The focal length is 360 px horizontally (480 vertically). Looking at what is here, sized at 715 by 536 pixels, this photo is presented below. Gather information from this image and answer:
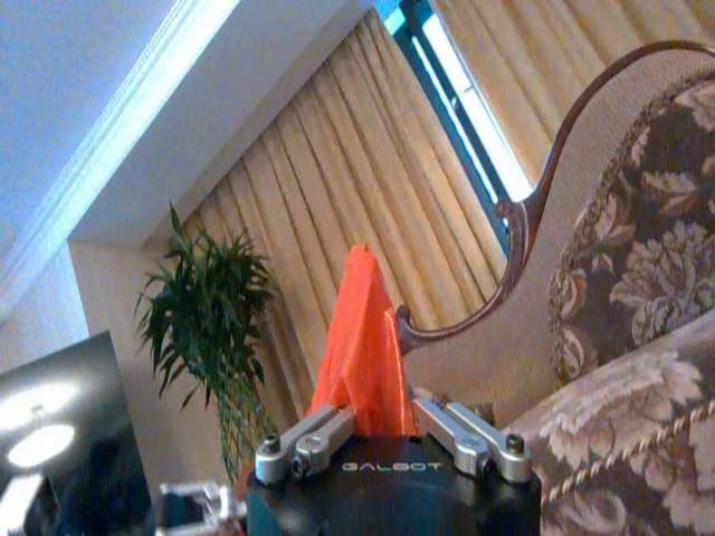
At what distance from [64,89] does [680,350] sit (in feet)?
9.08

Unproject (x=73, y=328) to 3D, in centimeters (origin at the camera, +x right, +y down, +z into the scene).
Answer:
(-190.7, 27.3, 236.2)

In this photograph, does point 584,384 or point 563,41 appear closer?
point 584,384

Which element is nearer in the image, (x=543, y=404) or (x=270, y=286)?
(x=543, y=404)

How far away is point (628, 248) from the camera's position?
1.11 meters

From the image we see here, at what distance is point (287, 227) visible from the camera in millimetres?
2768

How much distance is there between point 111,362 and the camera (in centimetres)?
214.2

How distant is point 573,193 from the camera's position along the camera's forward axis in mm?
1452

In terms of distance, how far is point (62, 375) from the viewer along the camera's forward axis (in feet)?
6.62

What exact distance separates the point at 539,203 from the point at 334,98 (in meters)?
1.62

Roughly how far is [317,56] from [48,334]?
2.38 metres

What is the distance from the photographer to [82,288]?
7.901ft

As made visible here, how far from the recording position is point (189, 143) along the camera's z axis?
2526 mm

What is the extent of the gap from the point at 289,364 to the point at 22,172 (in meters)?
1.89

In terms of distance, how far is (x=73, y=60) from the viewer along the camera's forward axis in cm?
193.5

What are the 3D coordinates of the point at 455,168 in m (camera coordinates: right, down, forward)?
(0.579, -0.495, 2.258)
